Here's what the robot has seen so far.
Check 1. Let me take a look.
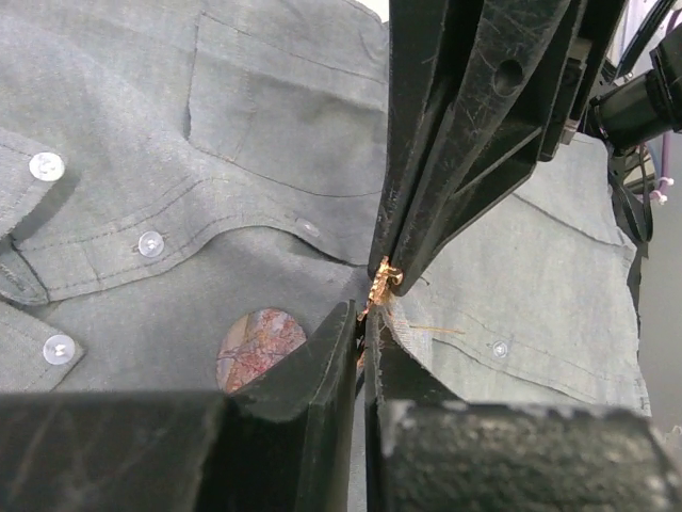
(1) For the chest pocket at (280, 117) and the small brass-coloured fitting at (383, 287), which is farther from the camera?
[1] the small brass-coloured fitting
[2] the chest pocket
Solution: [2] the chest pocket
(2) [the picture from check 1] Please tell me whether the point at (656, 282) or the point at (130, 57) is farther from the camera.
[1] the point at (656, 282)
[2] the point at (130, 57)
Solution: [1] the point at (656, 282)
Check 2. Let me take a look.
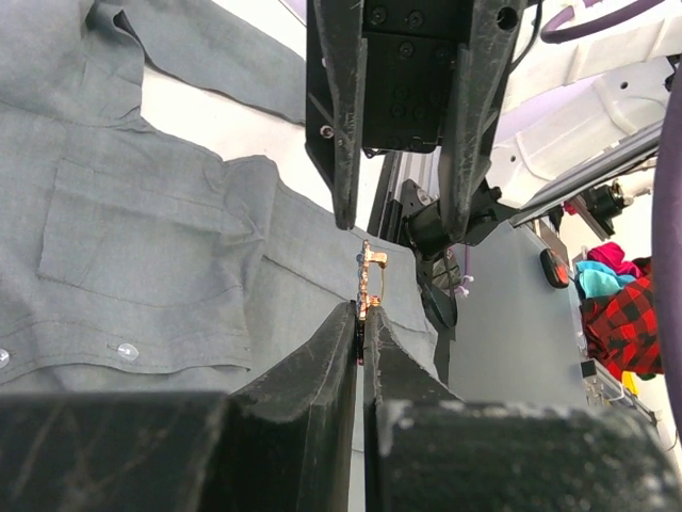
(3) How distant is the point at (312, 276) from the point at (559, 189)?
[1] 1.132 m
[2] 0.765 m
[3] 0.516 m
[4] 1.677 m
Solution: [3] 0.516 m
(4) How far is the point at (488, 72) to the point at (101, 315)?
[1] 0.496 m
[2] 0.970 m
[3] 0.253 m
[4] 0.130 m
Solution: [3] 0.253 m
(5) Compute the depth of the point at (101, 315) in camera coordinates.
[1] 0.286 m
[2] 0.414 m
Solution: [1] 0.286 m
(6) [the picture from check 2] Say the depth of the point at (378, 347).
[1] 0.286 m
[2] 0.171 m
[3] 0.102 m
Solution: [3] 0.102 m
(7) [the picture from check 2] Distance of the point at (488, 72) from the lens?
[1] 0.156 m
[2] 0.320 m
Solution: [1] 0.156 m
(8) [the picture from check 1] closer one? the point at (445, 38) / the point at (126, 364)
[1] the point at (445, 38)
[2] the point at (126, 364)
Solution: [1] the point at (445, 38)
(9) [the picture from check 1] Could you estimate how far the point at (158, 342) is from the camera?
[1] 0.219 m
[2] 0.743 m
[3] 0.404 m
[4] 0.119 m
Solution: [1] 0.219 m
